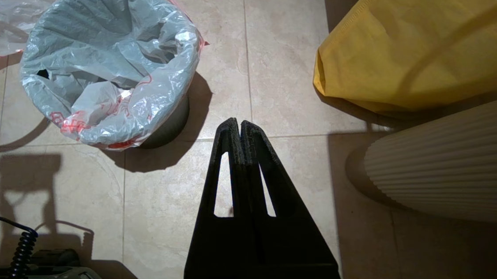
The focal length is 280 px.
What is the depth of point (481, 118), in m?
0.349
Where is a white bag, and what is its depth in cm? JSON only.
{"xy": [110, 68], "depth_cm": 54.9}
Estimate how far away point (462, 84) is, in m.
0.425
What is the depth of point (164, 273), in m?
0.620
